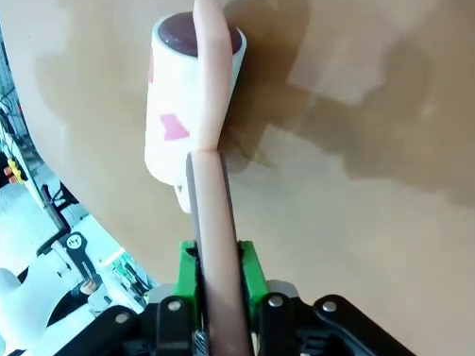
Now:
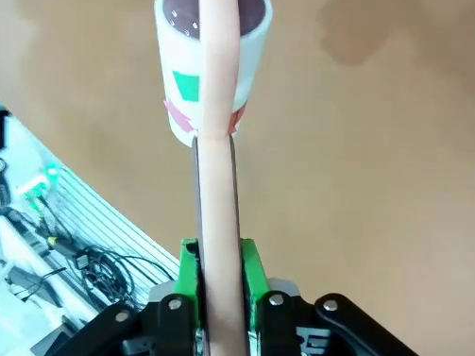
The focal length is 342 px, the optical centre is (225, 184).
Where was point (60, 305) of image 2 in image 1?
hidden
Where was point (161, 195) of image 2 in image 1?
hidden
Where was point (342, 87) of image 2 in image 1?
[440, 292]
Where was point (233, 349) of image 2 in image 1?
moved
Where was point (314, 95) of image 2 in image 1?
[399, 293]
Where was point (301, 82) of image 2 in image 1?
[379, 274]
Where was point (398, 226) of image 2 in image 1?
out of view
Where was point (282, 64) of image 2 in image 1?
[350, 245]
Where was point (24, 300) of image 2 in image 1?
hidden
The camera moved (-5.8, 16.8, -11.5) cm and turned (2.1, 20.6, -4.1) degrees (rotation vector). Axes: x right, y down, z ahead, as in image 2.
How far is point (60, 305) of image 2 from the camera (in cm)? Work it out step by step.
In image 1: hidden, so can't triangulate
Estimated depth ≈ 105.7 cm
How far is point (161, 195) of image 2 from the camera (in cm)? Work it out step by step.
In image 1: hidden, so can't triangulate
Estimated depth ≈ 49.2 cm
